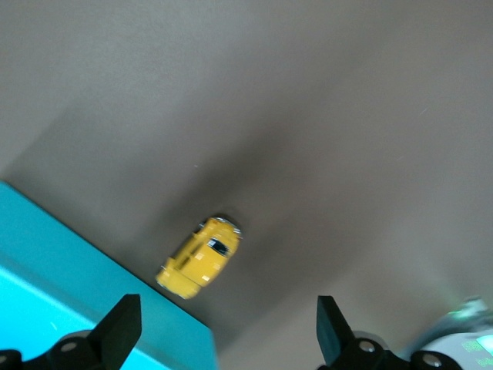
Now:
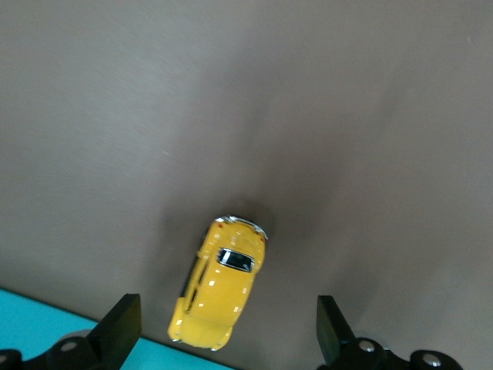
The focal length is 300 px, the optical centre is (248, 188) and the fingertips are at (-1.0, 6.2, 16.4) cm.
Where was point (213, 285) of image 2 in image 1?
[201, 259]
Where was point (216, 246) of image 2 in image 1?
[208, 234]
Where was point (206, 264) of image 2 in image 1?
[200, 244]
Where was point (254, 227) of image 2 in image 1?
[235, 229]
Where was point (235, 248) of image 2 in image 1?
[220, 239]
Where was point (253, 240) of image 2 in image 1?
[232, 237]
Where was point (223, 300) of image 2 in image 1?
[204, 269]
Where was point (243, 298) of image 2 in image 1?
[216, 272]
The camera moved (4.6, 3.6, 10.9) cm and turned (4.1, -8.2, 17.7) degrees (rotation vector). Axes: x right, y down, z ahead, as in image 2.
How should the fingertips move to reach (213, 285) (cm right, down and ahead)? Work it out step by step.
Match in image 1: (201, 259)
Lens distortion: small
Corrected for the turn = (201, 259) rotated by (-4.1, 8.2, -17.7) degrees = (271, 286)
Shift in x = 271 - 213 = 58 px
Pixels from centre = 271 - 248 = 23 px
Depth = (focal length * move right - pixels from centre * move ahead) / shift = (300 * 4.6 - 23 * 10.9) / 58 = (1380 - 250.7) / 58 = 1129.3 / 58 = 19.5 cm
Right of the camera = (x - centre x) * depth / focal length = (213 - 248) * 19.5 / 300 = -2.3 cm
Down from the camera = (y - centre y) * depth / focal length = (285 - 188) * 19.5 / 300 = 6.3 cm
Offset = (right, down, depth) - fingertips = (-2.3, 6.3, 19.5) - (-1.0, 6.2, 16.4) = (-1.3, 0.1, 3.1) cm
Between the fingers? no
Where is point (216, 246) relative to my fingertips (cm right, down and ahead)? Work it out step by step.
Match in image 1: (208, 234)
Lens distortion: small
Corrected for the turn = (208, 234) rotated by (-4.1, 8.2, -17.7) degrees = (270, 259)
Shift in x = 270 - 216 = 54 px
Pixels from centre = 270 - 248 = 22 px
Depth = (focal length * move right - pixels from centre * move ahead) / shift = (300 * 4.6 - 22 * 10.9) / 54 = (1380 - 239.8) / 54 = 1140.2 / 54 = 21.1 cm
Right of the camera = (x - centre x) * depth / focal length = (216 - 248) * 21.1 / 300 = -2.3 cm
Down from the camera = (y - centre y) * depth / focal length = (246 - 188) * 21.1 / 300 = 4.1 cm
Offset = (right, down, depth) - fingertips = (-2.3, 4.1, 21.1) - (-1.0, 6.2, 16.4) = (-1.3, -2.1, 4.7) cm
Between the fingers? no
